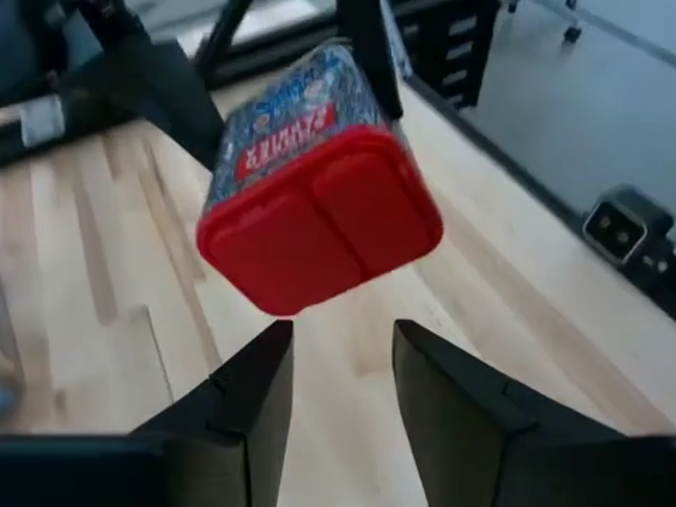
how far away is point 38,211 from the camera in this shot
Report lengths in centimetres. 46.8
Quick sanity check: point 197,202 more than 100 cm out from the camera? nope
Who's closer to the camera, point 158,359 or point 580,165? point 158,359
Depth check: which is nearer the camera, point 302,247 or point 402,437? point 302,247
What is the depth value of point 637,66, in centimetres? 196.0
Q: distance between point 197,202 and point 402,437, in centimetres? 30.0
